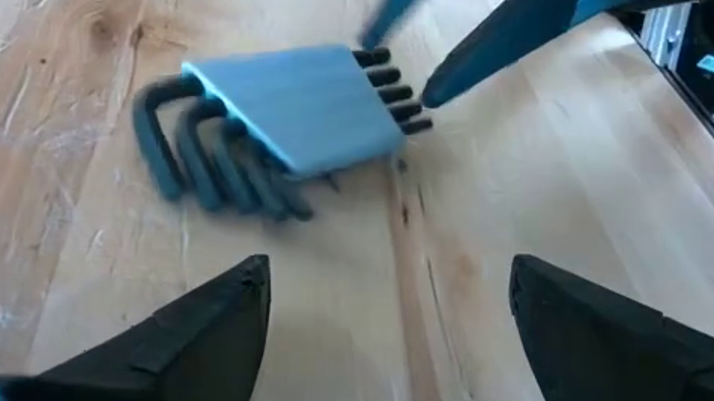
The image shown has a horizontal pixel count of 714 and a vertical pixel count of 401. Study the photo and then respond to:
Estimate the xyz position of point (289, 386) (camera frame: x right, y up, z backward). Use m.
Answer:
(-0.015, -0.040, -0.105)

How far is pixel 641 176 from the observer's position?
226 millimetres

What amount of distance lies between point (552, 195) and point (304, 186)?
0.10m

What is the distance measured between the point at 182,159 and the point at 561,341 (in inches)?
3.95

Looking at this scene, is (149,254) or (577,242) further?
(577,242)

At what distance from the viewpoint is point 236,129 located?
0.442 feet

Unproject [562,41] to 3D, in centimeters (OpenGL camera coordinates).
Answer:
(12.6, 9.8, -29.7)

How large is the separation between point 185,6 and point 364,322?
131mm

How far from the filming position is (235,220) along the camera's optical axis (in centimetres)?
12.6

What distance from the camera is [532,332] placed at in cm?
9.6

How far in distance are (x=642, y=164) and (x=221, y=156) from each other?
0.20m

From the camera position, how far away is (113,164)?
123mm

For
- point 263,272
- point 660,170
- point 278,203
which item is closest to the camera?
point 263,272

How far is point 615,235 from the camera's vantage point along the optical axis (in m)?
0.19

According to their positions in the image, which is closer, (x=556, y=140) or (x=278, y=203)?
(x=278, y=203)

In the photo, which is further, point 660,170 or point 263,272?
point 660,170

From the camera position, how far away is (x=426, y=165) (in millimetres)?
170

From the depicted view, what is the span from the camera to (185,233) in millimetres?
119

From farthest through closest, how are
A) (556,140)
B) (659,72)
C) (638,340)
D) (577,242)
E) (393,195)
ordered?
(659,72) > (556,140) > (577,242) > (393,195) > (638,340)

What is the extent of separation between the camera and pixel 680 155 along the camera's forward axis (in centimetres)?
25.9

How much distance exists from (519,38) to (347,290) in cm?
7.4

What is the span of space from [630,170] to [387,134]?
0.14 m

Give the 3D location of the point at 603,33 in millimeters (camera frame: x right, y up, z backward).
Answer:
(172, 117, -338)
